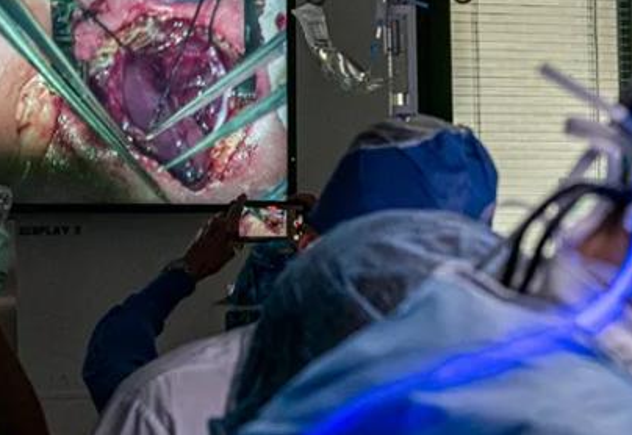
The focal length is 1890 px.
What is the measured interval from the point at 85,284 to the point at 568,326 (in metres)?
3.45

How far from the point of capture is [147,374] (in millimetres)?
2462

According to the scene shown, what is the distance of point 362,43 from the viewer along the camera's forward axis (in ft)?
15.2

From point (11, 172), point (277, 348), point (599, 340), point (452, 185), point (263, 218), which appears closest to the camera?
point (599, 340)

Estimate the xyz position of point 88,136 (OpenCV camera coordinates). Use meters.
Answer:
(-0.52, -0.18, 4.29)

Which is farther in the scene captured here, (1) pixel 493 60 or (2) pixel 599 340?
(1) pixel 493 60

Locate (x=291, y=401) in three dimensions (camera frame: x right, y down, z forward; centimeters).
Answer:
(-1, 10, 103)

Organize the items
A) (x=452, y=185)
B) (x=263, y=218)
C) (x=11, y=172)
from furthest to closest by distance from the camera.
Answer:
(x=11, y=172)
(x=263, y=218)
(x=452, y=185)

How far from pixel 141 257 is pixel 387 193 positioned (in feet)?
5.88

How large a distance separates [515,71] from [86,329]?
4.38 ft

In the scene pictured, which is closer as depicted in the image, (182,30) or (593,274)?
(593,274)

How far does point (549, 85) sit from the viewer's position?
4904 millimetres

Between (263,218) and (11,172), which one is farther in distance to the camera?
(11,172)

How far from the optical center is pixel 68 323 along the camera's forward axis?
4.40m

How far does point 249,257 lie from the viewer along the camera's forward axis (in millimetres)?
3511

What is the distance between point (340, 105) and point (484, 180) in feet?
6.05

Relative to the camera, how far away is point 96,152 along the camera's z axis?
14.1 ft

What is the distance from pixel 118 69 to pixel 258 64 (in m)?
0.33

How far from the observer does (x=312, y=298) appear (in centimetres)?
138

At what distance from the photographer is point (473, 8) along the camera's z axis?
485 centimetres

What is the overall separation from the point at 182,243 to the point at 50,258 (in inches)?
12.4

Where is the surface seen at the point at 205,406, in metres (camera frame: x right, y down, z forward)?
(-0.14, 0.24, 2.42)

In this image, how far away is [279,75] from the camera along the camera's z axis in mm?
4416
